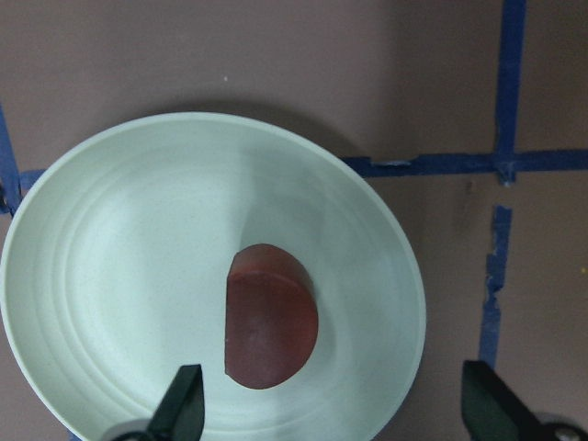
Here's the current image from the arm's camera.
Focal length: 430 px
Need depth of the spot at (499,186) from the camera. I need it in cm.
The depth is 20.2cm.
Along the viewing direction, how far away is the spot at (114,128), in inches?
It's about 6.7in away.
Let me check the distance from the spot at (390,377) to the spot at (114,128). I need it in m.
Roughly 0.171m.
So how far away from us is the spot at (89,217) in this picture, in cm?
Approximately 20.2cm.
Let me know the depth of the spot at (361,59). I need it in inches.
That's 7.3in.
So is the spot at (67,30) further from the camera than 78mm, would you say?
Yes.
